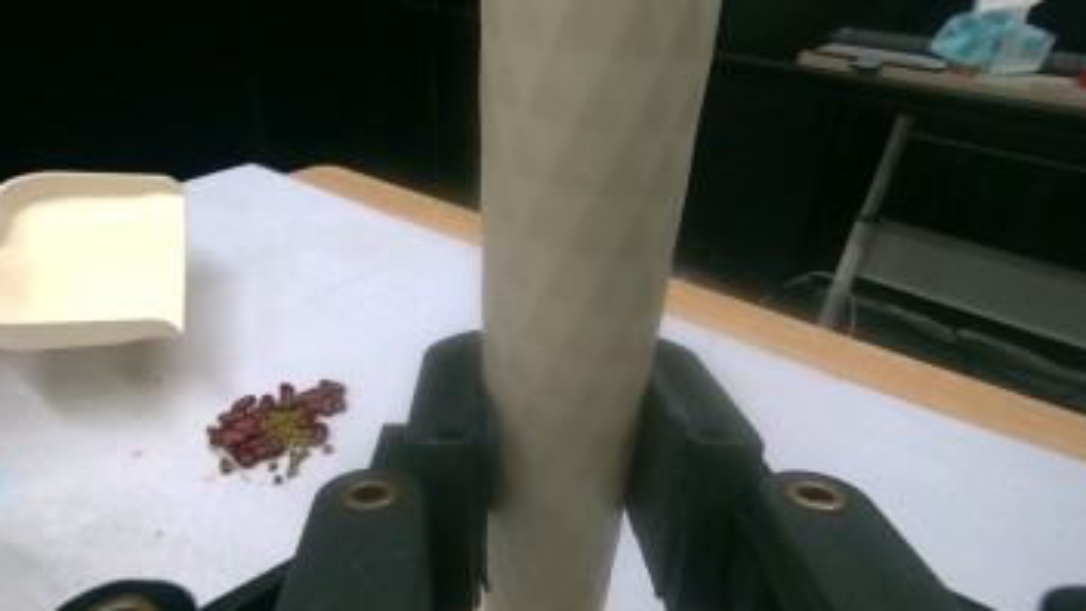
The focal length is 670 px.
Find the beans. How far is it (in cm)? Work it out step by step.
Location: (276, 424)
Edge pixels: (208, 435), (325, 426)
Span in the image = √((325 - 208)² + (435 - 426)²) = 117 px
Physical span ≈ 5.9 cm
Depth = focal length · physical span / span in the image = 670 · 5.9 / 117 = 33.8 cm
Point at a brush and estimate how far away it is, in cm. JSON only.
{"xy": [587, 279], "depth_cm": 7.3}
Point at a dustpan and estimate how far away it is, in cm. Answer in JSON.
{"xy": [78, 257], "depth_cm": 39.8}
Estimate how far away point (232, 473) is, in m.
0.32
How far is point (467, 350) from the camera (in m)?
0.10
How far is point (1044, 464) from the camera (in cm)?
36.1
